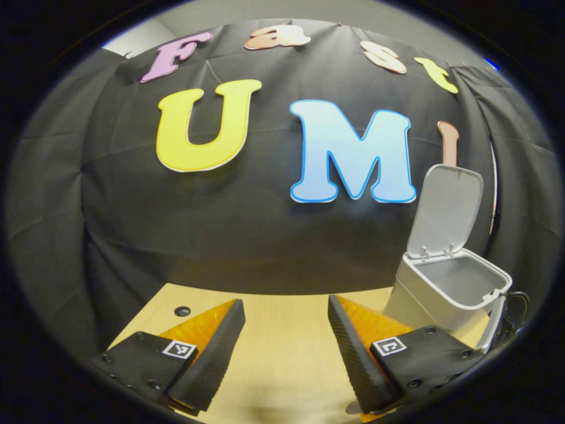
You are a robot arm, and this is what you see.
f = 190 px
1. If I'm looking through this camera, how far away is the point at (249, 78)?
Somewhere near 43.0 cm.
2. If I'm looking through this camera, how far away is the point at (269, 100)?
Somewhere near 44.6 cm.
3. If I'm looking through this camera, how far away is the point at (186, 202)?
Somewhere near 48.9 cm.
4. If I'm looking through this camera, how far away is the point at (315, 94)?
Somewhere near 44.6 cm.
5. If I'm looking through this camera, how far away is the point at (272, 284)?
Somewhere near 55.2 cm.
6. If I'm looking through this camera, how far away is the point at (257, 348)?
Somewhere near 34.3 cm.
